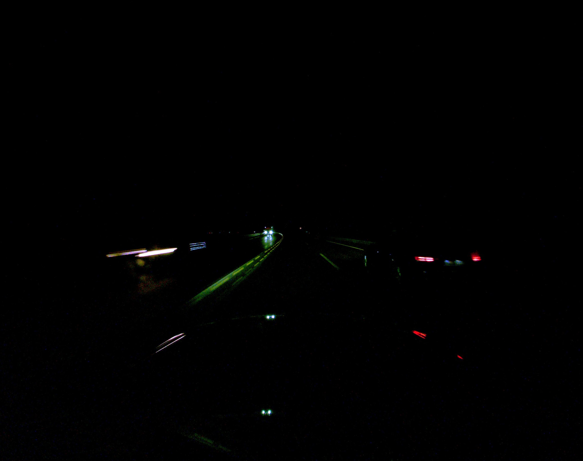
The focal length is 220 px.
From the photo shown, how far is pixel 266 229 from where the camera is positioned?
75.1 meters

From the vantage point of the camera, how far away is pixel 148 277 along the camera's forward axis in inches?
294

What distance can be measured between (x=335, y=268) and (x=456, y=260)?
487 cm

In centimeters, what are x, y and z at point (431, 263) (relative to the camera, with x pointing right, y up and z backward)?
(289, -73, -464)

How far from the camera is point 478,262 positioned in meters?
4.17

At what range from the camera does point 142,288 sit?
6117mm

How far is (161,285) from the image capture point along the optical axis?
20.7 feet

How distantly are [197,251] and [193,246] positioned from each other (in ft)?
2.06

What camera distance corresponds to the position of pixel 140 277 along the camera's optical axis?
25.0 ft

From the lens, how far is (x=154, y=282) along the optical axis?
22.2 feet

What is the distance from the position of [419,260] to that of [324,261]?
6.24 meters

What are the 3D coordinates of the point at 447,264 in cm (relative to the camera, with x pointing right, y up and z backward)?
(295, -67, -424)

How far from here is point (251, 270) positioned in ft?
26.0

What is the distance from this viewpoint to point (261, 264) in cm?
1001

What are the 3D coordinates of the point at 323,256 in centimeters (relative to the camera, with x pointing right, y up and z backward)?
(160, -160, -1271)

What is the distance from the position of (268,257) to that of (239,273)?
6.41 metres
